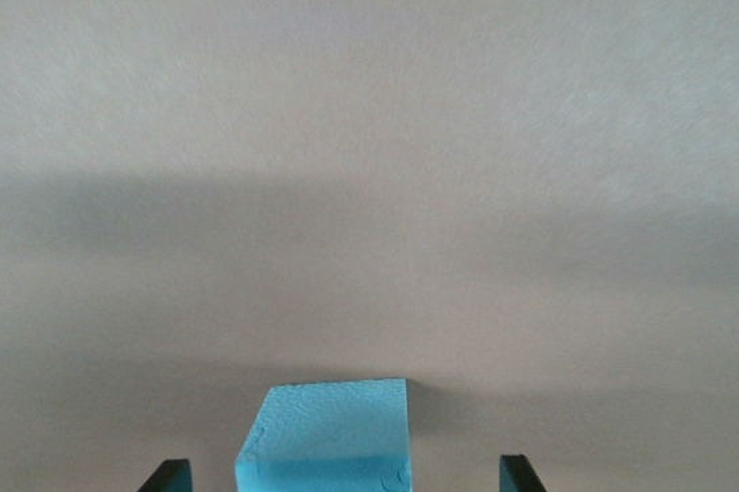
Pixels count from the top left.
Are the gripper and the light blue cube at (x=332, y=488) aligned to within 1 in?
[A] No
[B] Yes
B
